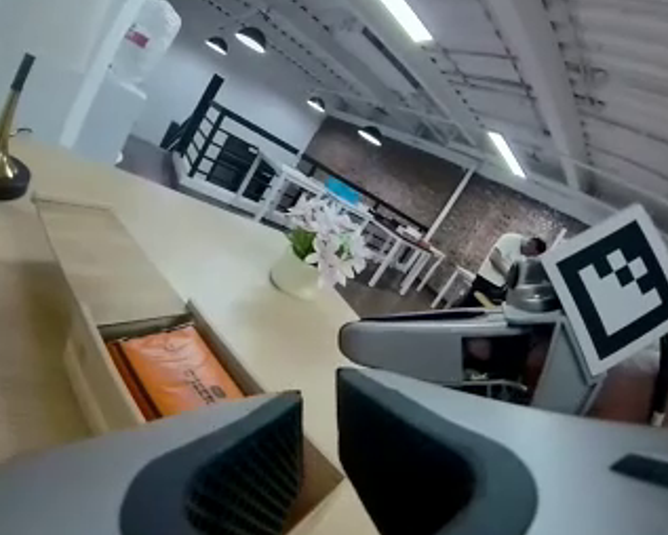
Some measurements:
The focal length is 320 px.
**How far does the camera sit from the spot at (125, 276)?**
Roughly 276 mm.

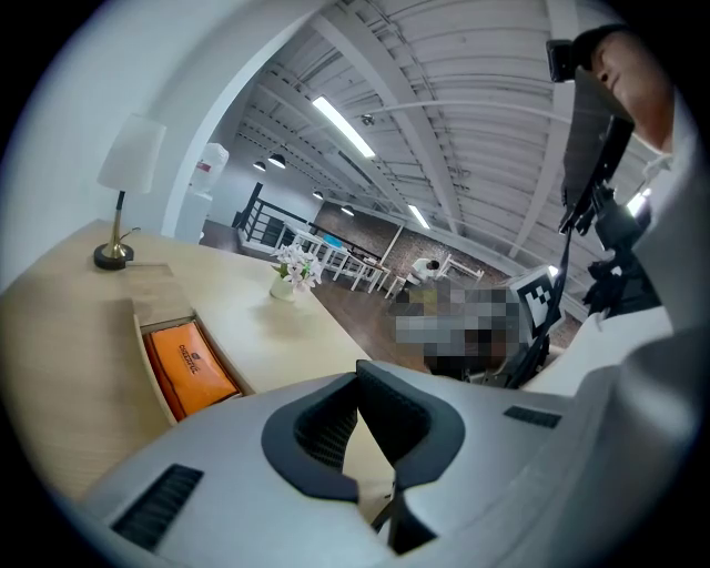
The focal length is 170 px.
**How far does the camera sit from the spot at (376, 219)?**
Roughly 4995 mm.

